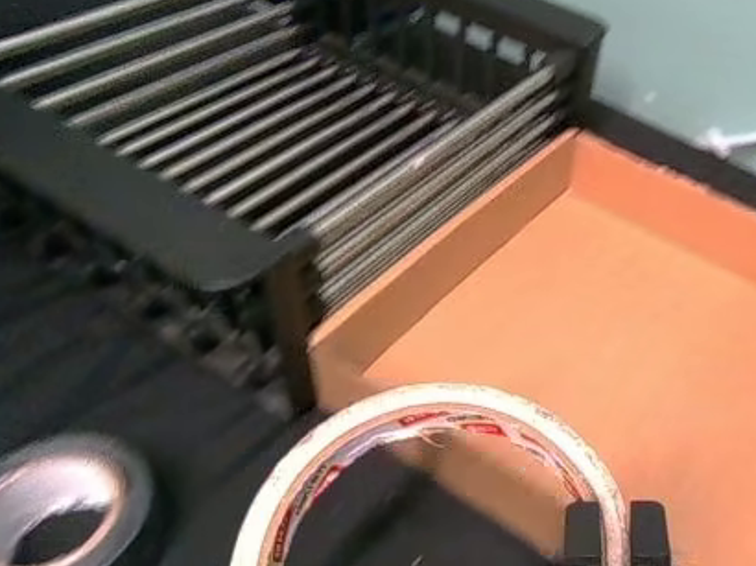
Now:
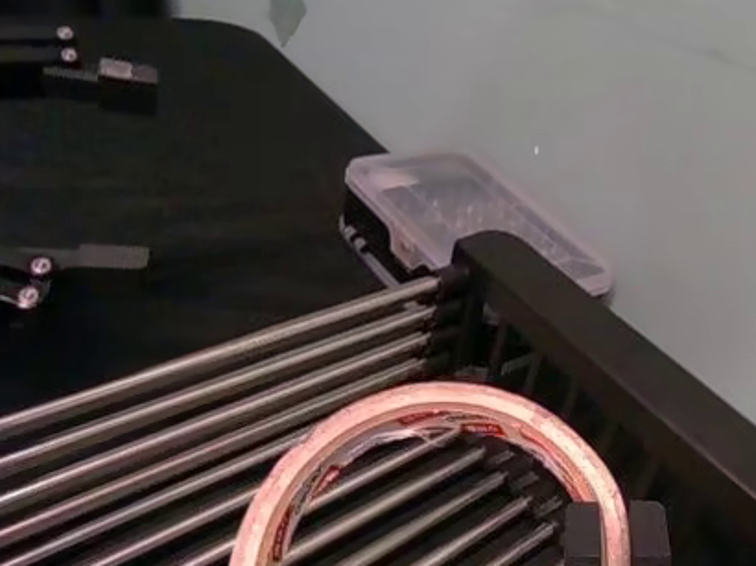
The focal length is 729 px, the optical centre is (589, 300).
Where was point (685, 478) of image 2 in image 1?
[478, 26]
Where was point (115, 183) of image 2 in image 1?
out of view
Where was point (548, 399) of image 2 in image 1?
[387, 23]
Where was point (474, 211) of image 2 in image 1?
out of view
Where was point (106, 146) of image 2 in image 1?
out of view
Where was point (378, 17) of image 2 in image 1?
out of view
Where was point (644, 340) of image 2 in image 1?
out of view
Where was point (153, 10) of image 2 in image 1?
out of view
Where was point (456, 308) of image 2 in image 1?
out of view
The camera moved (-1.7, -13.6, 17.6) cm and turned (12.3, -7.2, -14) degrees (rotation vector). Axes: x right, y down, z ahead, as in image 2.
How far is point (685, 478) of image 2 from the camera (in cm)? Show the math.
In image 1: (478, 26)
Lens distortion: small
Corrected for the turn = (478, 26) rotated by (-12.3, 7.2, 14) degrees = (620, 187)
Parallax in y = 187 - 478 = -291 px
Pixels from centre = 187 - 300 = -113 px
Depth = (focal length · move down - pixels from centre · move ahead) / parallax = (729 · (-13.6) - (-113) · 17.6) / (-291) = (-9914.4 - (-1988.8)) / (-291) = -7925.6 / (-291) = 27.2 cm
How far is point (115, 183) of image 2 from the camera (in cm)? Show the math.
In image 1: out of view, so can't triangulate
Estimated depth ≈ 45.1 cm
